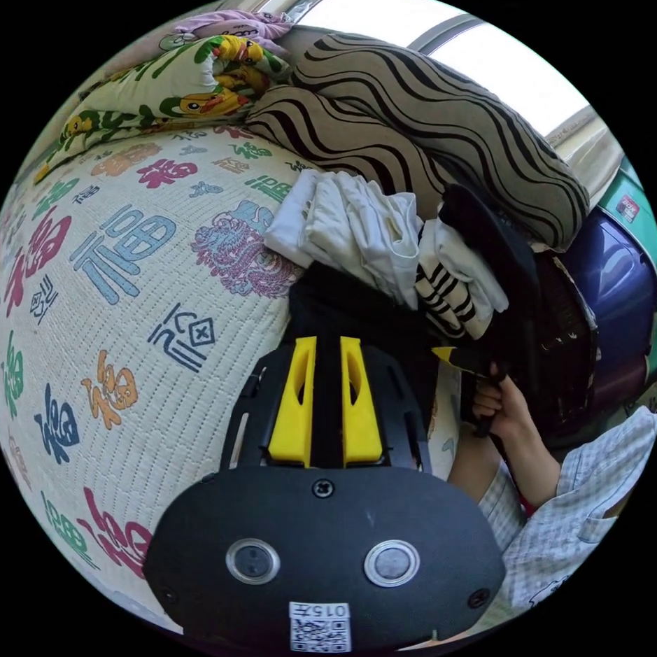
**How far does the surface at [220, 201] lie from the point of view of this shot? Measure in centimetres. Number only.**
28.6

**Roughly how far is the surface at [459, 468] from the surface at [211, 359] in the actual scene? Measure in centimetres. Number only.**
49.5

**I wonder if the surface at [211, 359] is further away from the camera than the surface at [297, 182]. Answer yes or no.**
No

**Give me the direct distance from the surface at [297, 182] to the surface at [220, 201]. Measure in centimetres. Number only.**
17.1

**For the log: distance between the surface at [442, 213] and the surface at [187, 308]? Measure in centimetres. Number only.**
41.4

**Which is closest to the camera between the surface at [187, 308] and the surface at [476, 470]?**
surface at [187, 308]

